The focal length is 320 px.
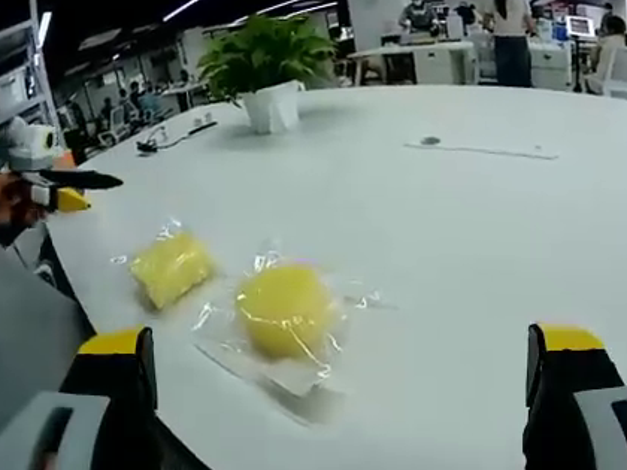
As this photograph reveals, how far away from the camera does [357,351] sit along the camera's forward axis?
24.5 centimetres

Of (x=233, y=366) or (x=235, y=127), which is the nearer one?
(x=233, y=366)

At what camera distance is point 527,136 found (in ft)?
1.605

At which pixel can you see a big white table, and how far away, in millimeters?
(578,229), 270 millimeters

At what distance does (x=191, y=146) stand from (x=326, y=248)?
744 mm

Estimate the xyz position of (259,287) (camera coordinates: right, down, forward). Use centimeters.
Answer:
(-4.9, 4.8, 27.9)

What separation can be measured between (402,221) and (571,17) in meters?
3.334

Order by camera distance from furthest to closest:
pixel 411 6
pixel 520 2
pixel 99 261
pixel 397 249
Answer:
pixel 411 6 → pixel 520 2 → pixel 99 261 → pixel 397 249

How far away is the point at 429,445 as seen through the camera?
6.48 inches

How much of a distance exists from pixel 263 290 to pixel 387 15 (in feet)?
18.859

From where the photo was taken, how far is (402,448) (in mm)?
169

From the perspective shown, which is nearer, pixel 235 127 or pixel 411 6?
pixel 235 127

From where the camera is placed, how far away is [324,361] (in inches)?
9.54

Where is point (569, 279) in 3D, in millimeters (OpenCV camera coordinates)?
(242, 53, 227)

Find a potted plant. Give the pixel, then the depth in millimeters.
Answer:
(261, 78), 724 millimeters

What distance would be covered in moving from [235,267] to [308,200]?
6.21 inches

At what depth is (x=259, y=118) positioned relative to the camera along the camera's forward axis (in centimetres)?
80.5

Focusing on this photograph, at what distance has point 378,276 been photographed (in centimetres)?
31.0

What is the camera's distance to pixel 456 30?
13.249ft
